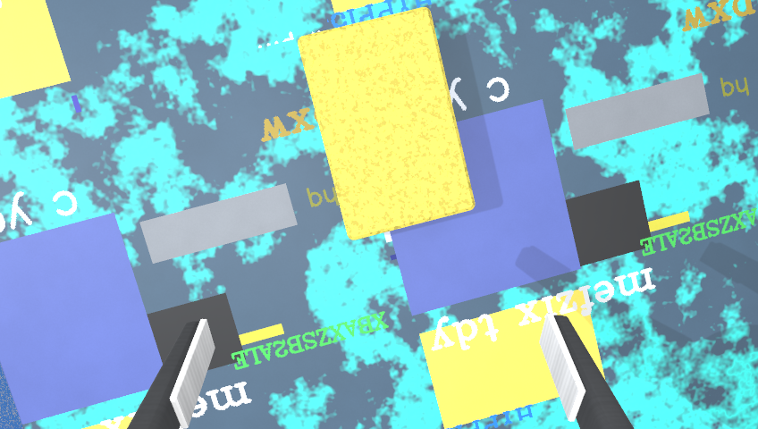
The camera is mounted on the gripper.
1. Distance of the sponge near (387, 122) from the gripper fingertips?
5.7 in
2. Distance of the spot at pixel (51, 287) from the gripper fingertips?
9.2 in
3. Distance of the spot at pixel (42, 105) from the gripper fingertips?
9.7 in
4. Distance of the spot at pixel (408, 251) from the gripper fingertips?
6.0 in
